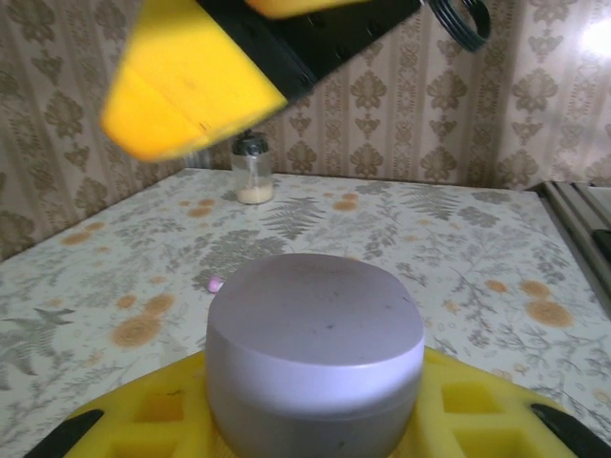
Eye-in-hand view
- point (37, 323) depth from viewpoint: 14.7 inches
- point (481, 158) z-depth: 27.3 inches
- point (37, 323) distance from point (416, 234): 18.0 inches
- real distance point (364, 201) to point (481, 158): 10.1 inches
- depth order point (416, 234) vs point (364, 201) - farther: point (364, 201)
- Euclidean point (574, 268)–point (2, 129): 29.1 inches
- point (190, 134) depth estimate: 4.4 inches
